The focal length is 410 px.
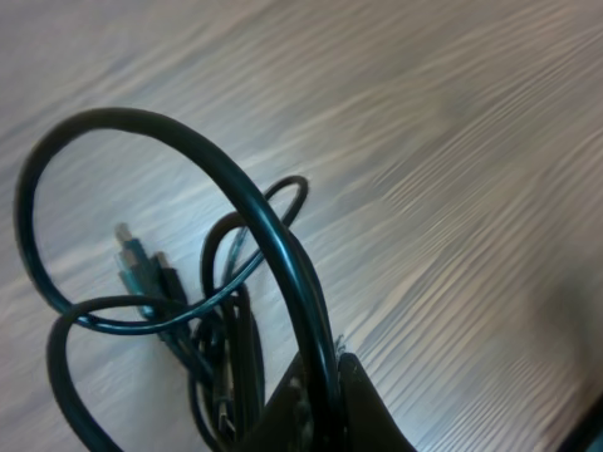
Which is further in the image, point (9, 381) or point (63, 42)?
point (63, 42)

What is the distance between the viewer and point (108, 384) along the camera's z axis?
291 mm

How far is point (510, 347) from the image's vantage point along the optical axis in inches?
14.05

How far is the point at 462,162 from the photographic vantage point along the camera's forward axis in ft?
1.27

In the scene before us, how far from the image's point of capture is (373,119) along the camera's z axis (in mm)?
378

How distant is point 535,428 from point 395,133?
296mm

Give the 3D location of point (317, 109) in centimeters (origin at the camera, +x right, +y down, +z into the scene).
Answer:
(1.5, -10.5, 36.8)

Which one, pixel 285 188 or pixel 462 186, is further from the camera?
pixel 462 186

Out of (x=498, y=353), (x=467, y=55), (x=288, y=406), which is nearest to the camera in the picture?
(x=288, y=406)

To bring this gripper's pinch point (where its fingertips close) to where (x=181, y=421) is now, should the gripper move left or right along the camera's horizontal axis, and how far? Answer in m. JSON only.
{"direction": "left", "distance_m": 0.091}

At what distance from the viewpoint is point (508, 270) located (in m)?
0.37

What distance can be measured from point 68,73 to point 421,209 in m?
0.31

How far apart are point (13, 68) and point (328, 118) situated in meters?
0.25

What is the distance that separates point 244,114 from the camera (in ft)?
1.16

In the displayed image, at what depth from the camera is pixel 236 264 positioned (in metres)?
0.32

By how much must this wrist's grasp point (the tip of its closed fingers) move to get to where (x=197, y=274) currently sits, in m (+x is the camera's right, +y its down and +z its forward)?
(-0.085, 0.003, 0.223)

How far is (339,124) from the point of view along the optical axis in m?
0.37

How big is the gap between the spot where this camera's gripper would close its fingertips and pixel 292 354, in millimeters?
234

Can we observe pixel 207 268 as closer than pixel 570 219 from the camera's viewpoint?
Yes

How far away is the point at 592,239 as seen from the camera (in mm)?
401

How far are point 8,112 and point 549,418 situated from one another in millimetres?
512

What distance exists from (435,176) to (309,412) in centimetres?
34.3

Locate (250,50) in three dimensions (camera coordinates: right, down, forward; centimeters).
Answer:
(-4.5, -15.6, 36.7)

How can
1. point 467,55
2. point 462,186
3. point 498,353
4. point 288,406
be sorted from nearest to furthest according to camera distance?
point 288,406, point 498,353, point 462,186, point 467,55

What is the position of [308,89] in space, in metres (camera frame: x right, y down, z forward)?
(0.007, -0.123, 0.371)

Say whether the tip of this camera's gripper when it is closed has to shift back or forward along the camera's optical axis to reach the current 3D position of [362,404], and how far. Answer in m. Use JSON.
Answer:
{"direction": "back", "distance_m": 0.028}

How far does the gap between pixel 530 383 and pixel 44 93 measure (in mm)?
472
